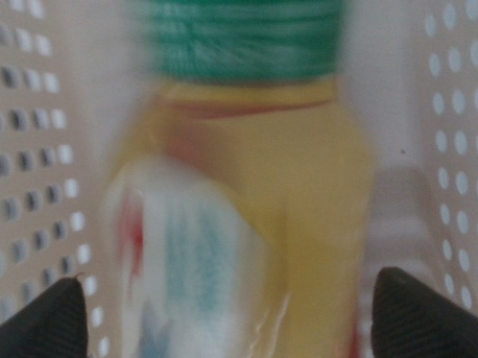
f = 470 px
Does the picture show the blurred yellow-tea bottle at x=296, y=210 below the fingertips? no
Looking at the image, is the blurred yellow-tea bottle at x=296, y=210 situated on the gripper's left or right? right
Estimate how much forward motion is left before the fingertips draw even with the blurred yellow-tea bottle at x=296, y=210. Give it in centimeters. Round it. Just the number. 10
